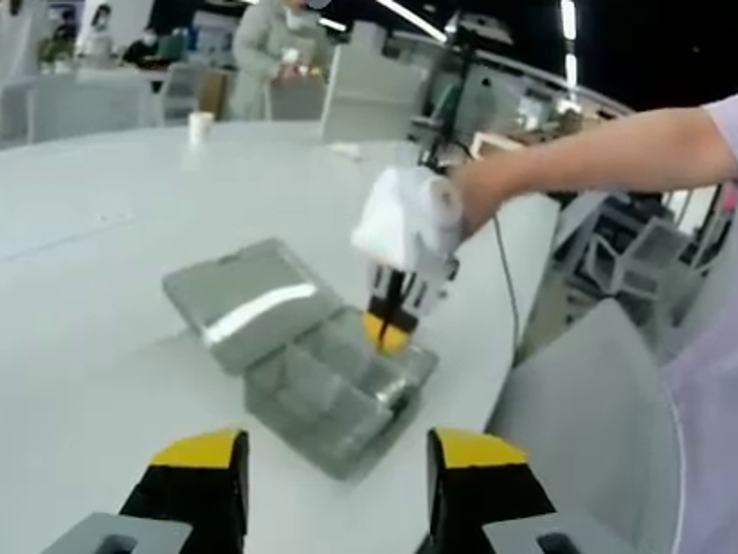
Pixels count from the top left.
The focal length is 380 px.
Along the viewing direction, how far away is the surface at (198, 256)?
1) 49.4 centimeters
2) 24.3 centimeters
1
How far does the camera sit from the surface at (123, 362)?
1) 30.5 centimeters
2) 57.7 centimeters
1
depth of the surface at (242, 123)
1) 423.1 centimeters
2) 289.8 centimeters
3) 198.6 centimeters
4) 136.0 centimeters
4
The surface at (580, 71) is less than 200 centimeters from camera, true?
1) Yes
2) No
2
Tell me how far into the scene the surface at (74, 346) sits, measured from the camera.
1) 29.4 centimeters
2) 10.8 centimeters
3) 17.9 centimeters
1
